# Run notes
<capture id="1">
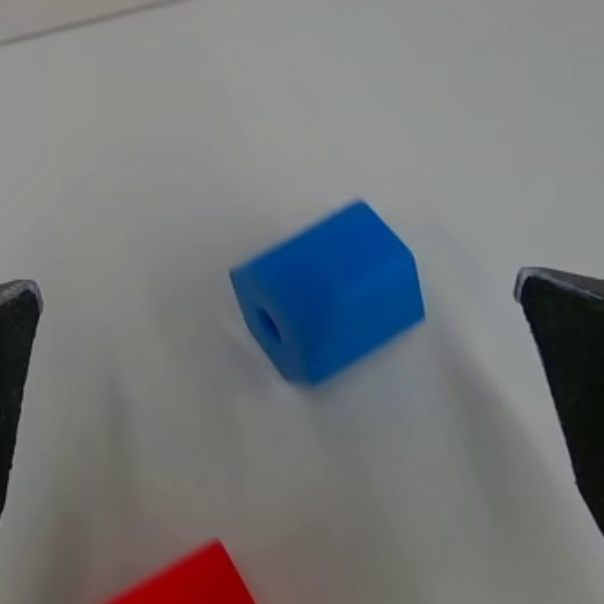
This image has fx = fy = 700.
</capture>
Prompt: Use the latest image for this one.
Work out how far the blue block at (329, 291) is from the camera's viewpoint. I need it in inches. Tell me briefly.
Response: 5 inches from the camera.

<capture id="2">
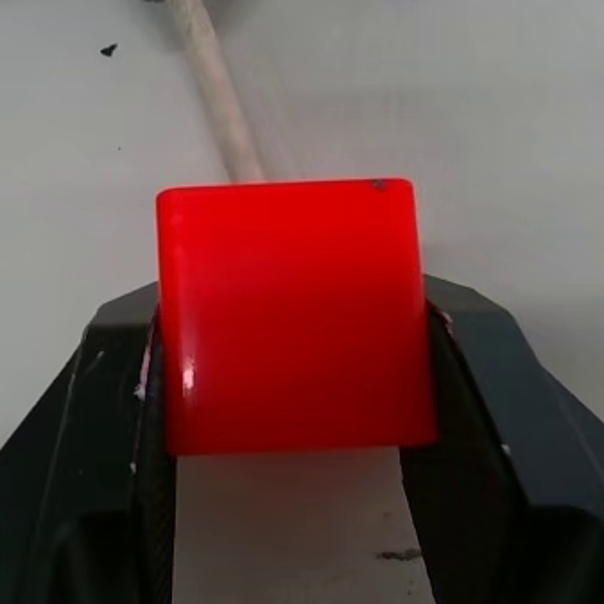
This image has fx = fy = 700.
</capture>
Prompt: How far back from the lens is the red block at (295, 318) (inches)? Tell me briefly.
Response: 3 inches from the camera.

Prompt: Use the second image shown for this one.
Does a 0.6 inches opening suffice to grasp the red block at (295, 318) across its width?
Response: no

